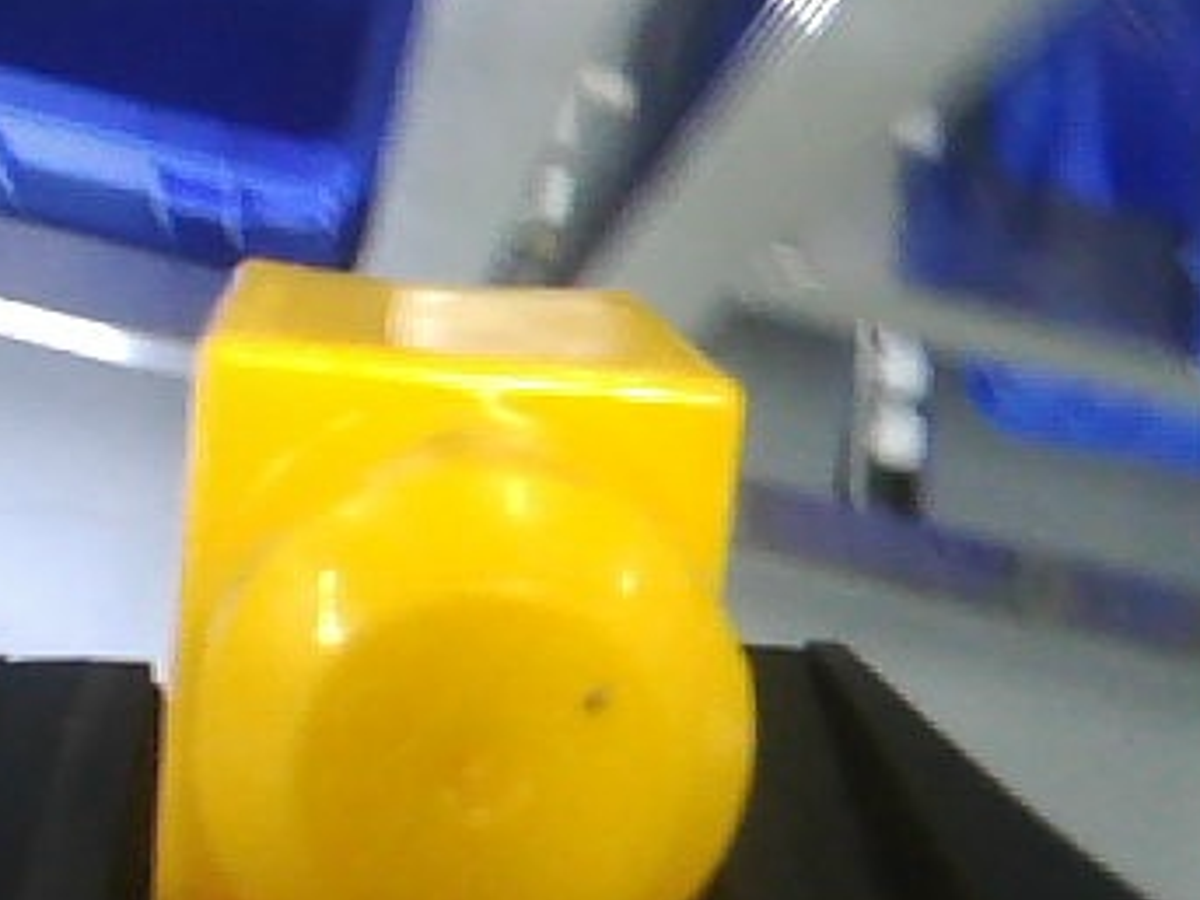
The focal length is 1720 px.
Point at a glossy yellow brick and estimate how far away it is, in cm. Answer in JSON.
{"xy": [460, 730], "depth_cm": 8.4}
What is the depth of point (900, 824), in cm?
9.4
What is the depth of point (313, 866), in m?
0.083
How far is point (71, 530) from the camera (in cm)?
104.9
